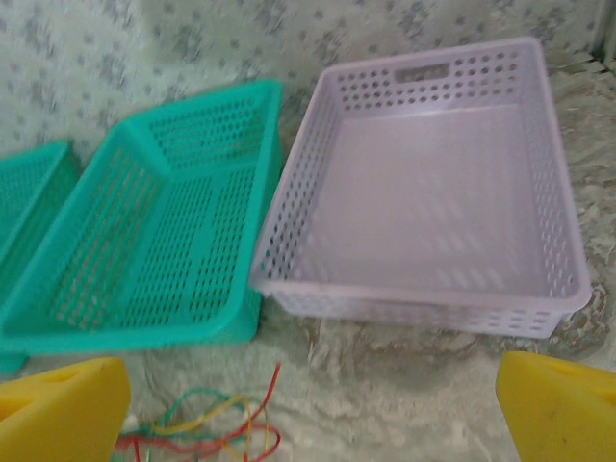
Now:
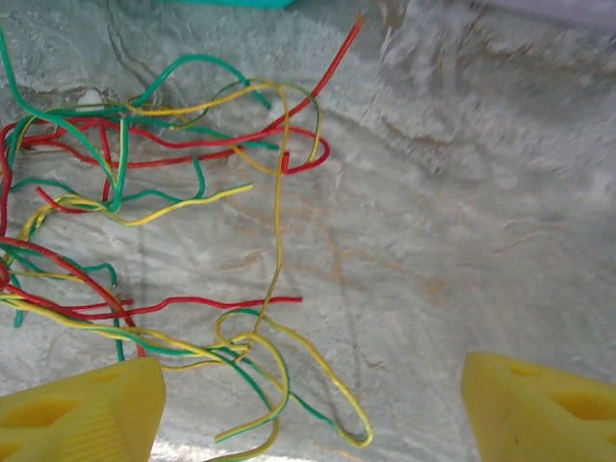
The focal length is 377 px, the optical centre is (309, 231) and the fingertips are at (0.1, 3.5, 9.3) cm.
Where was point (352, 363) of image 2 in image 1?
out of view
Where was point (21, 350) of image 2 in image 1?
out of view
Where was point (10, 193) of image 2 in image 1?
out of view
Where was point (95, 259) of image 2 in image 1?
out of view
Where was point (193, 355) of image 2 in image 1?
out of view
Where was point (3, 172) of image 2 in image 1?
out of view
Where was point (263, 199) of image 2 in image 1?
out of view
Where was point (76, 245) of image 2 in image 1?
out of view
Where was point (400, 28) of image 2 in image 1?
[318, 342]
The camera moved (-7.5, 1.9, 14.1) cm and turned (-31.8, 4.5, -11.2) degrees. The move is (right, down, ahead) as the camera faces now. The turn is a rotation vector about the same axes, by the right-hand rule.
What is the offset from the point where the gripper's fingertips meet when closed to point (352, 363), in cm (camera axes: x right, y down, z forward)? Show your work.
In image 1: out of view, so can't triangulate
Estimated depth ≈ 19.5 cm
Right of the camera = (x - centre x) · depth / focal length = (352 - 309) · 19.5 / 377 = 2.2 cm
Down from the camera = (y - centre y) · depth / focal length = (363 - 231) · 19.5 / 377 = 6.8 cm
Offset = (right, down, depth) - fingertips = (2.2, 6.8, 19.5) - (0.1, 3.5, 9.3) = (2.1, 3.3, 10.2) cm
Would closing now pinch that exact spot? no
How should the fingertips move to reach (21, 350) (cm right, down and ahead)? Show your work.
In image 1: out of view, so can't triangulate
Estimated depth ≈ 22.3 cm
Right of the camera ≈ -17.2 cm
Down from the camera ≈ 7.2 cm
Offset = (right, down, depth) - fingertips = (-17.2, 7.2, 22.3) - (0.1, 3.5, 9.3) = (-17.3, 3.7, 13.0) cm
Would closing now pinch that exact spot? no
